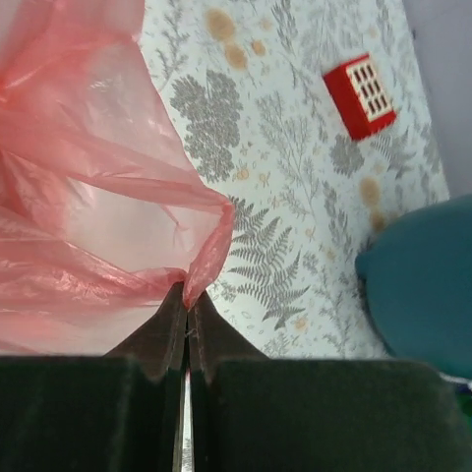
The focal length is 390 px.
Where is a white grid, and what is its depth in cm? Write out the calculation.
Position in the image: (376, 103)
Opposite edges: (356, 63), (382, 115)
Size in pixels = √((382 − 356)² + (115 − 63)²) = 58 px
Physical size ≈ 7.7 cm
Depth = focal length × physical size / size in pixels = 390 × 7.7 / 58 = 51.8 cm
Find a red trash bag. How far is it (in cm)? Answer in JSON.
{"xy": [46, 206], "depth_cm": 27.6}
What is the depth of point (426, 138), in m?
0.596
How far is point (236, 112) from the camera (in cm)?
44.3
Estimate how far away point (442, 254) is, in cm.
39.5
